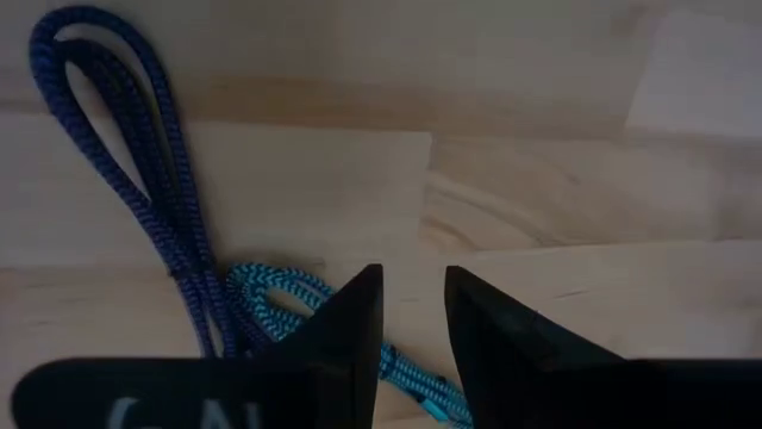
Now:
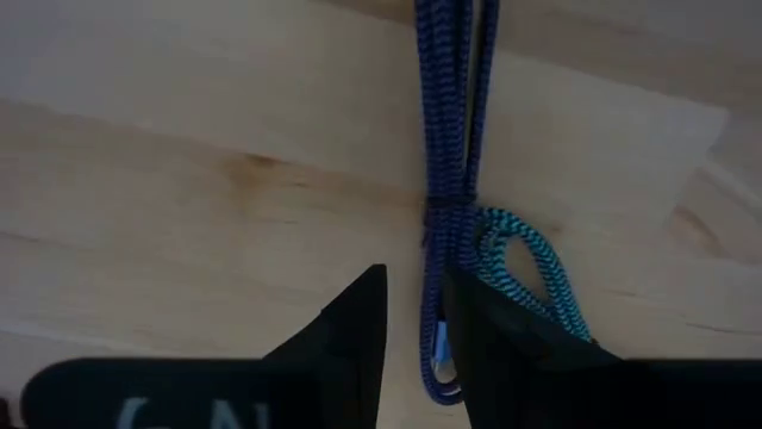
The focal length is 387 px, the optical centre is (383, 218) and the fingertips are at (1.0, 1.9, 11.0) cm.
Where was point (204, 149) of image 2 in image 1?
out of view
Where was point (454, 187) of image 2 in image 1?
[182, 260]
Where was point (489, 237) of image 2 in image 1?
[246, 291]
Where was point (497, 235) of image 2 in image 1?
[250, 288]
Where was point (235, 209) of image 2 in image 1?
out of view
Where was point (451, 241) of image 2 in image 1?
[204, 306]
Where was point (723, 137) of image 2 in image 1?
[436, 155]
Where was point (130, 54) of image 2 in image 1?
out of view
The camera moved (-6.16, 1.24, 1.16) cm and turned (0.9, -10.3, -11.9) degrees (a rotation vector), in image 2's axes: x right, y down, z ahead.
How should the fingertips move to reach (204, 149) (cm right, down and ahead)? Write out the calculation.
In image 1: out of view, so can't triangulate
Depth by eye ~ 12.5 cm
Right of the camera = (x - centre x) * depth / focal length = (204 - 383) * 12.5 / 387 = -5.8 cm
Down from the camera = (y - centre y) * depth / focal length = (149 - 218) * 12.5 / 387 = -2.2 cm
Offset = (right, down, depth) - fingertips = (-5.8, -2.2, 12.5) - (1.0, 1.9, 11.0) = (-6.8, -4.1, 1.5) cm
Between the fingers? no
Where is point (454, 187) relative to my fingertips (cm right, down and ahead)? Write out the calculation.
In image 1: (182, 260)
Lens distortion: small
Corrected for the turn = (182, 260) rotated by (-0.9, 10.3, 11.9) degrees = (259, 230)
Disparity in x = 259 - 454 = -195 px
Pixels from centre = 259 - 383 = -124 px
Depth = (focal length * move right - pixels from centre * move ahead) / disparity = (387 * (-6.16) - (-124) * 1.16) / (-195) = (-2383.92 - (-143.84)) / (-195) = -2240.08 / (-195) = 11.5 cm
Right of the camera = (x - centre x) * depth / focal length = (454 - 383) * 11.5 / 387 = 2.1 cm
Down from the camera = (y - centre y) * depth / focal length = (187 - 218) * 11.5 / 387 = -0.9 cm
Offset = (right, down, depth) - fingertips = (2.1, -0.9, 11.5) - (1.0, 1.9, 11.0) = (1.1, -2.8, 0.5) cm
Between the fingers? no
